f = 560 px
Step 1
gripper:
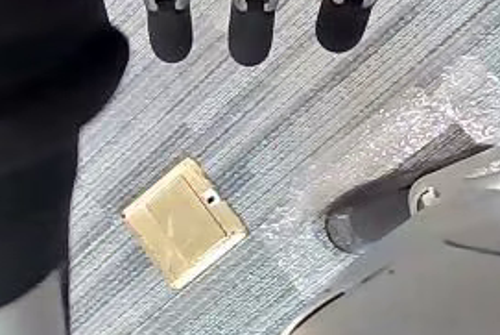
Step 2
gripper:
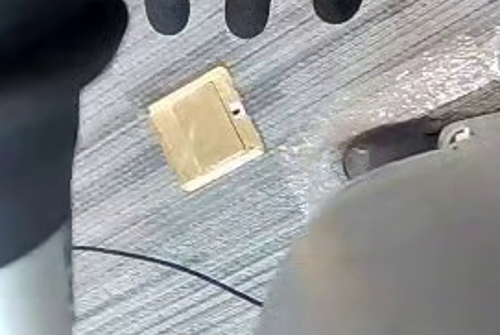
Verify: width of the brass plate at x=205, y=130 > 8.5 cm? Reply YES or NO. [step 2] YES.
